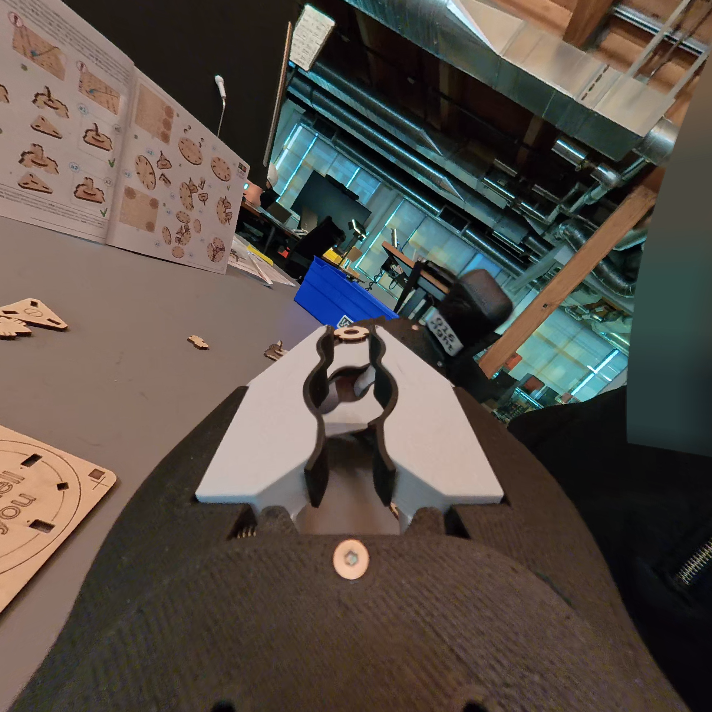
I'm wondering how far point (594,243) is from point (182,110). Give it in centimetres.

323 centimeters

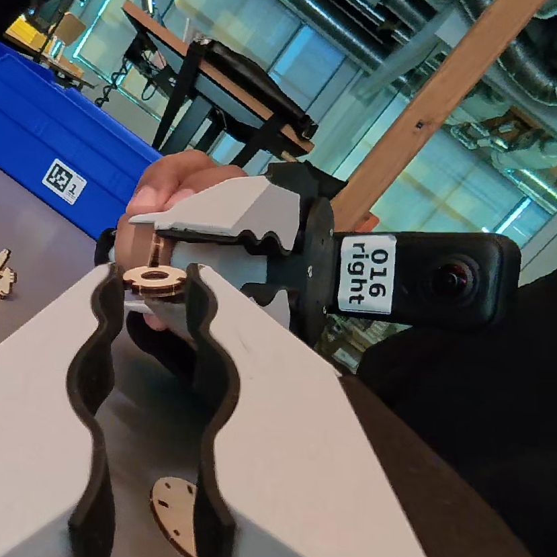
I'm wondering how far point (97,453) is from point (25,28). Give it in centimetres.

442 centimeters

